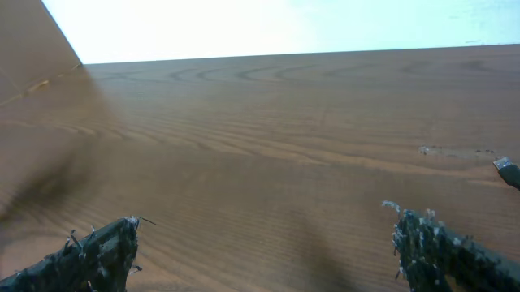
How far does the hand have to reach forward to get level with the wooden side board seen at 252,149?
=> 27.4 centimetres.
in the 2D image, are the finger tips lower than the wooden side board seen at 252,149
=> Yes.
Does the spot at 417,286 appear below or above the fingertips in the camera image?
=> Below.
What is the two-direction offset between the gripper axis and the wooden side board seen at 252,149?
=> Left by 1.0 centimetres, down by 9.4 centimetres.
